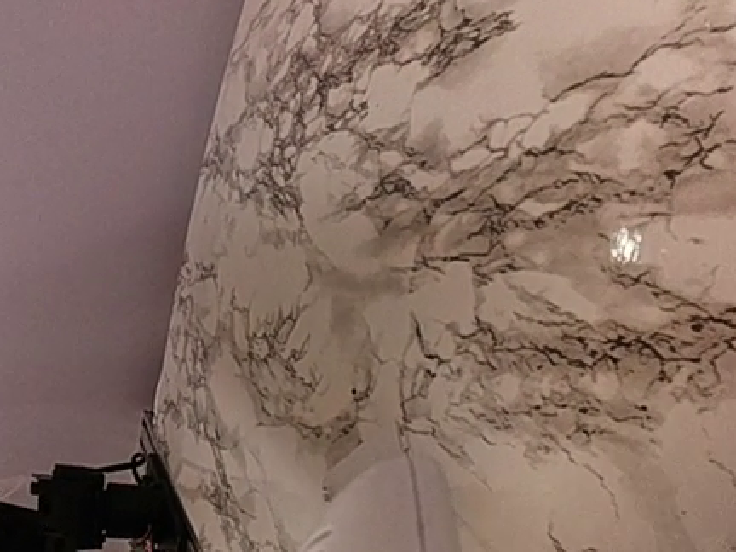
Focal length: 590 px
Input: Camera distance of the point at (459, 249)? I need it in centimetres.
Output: 23.5 centimeters.
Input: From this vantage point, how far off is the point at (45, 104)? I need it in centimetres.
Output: 65.7 centimeters.
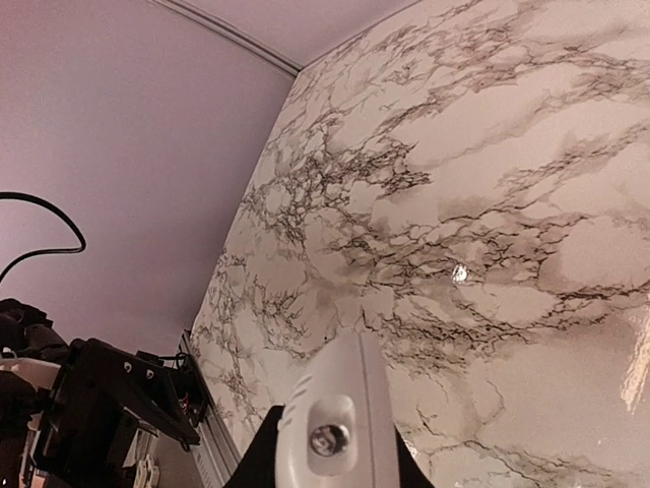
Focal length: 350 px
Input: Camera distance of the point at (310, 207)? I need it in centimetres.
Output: 48.3 centimeters.
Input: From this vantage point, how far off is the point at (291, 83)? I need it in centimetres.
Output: 87.4 centimeters.
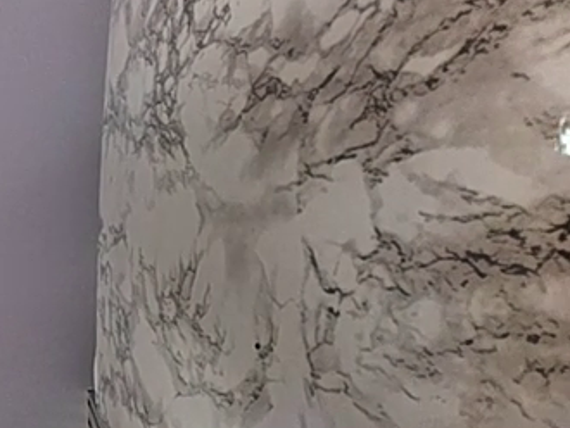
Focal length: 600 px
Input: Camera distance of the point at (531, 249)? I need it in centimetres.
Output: 11.3 centimeters.
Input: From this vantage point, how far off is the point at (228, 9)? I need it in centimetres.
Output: 28.3 centimeters.
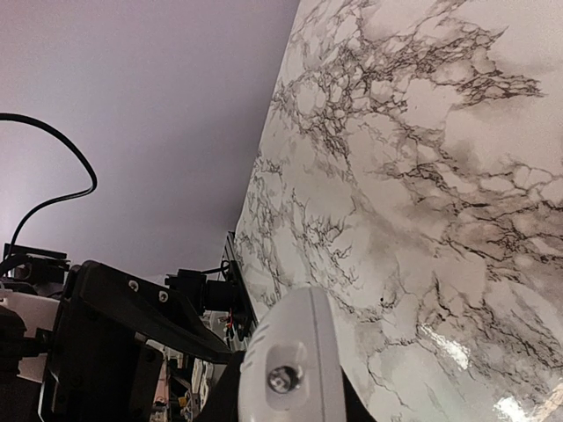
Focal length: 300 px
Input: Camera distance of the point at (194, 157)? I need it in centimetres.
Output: 67.3 centimeters.
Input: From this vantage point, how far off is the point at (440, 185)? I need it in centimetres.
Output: 18.7 centimeters.
